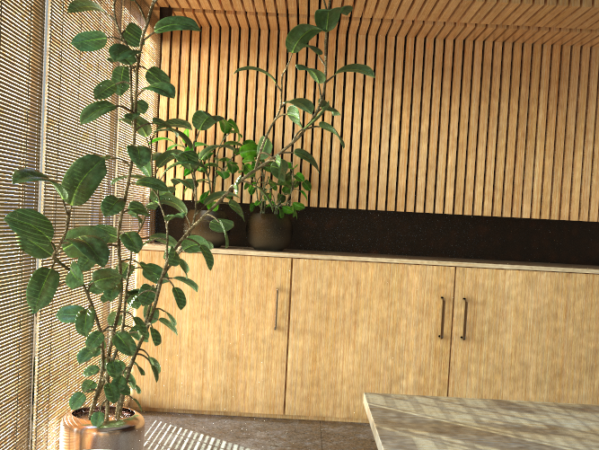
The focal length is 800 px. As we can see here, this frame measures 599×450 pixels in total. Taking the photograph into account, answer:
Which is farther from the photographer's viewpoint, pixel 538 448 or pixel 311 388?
pixel 311 388

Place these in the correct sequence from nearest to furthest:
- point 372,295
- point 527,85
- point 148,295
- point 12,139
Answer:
point 12,139
point 148,295
point 372,295
point 527,85

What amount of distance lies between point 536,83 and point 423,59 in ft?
3.12

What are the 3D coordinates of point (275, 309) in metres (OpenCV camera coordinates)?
(-0.18, 0.63, 5.91)

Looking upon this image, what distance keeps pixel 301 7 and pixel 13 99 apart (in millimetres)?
2933

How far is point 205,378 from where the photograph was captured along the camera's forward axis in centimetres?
601

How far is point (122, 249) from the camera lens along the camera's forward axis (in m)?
5.56

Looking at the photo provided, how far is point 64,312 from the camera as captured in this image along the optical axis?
3.94m

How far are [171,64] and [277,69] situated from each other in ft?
2.95

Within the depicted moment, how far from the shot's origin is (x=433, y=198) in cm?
660

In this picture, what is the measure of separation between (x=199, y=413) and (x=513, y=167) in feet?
10.6

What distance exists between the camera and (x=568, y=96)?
260 inches

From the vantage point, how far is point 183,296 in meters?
4.12

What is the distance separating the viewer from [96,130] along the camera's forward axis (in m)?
4.75

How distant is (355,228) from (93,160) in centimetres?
368

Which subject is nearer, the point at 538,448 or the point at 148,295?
the point at 538,448

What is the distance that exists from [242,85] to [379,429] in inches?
186

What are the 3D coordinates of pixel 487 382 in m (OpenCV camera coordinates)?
(1.43, 1.19, 6.00)

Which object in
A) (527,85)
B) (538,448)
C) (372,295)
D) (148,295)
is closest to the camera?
(538,448)

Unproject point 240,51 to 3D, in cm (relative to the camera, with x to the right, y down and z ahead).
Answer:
(-49, -142, 660)

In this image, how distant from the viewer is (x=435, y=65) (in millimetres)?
6596

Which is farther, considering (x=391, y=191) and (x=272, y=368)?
(x=391, y=191)

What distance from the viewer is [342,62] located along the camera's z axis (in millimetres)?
6600
